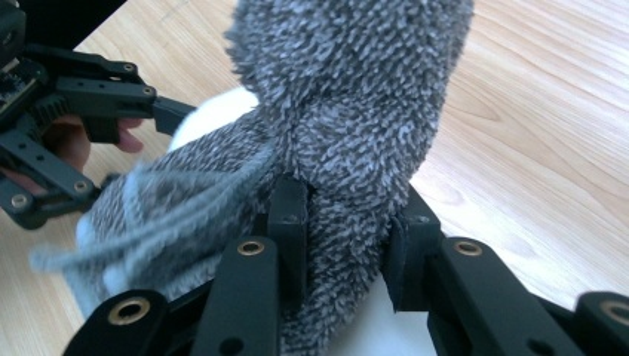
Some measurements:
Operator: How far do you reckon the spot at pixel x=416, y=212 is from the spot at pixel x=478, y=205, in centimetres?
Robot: approximately 15.1cm
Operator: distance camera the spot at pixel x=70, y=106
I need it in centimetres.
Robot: approximately 18.2cm
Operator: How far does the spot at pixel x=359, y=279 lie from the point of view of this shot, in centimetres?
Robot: approximately 8.8cm
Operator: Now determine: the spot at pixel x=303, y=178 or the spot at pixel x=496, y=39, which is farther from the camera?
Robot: the spot at pixel x=496, y=39
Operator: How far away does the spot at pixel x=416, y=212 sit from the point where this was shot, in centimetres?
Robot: approximately 8.0cm
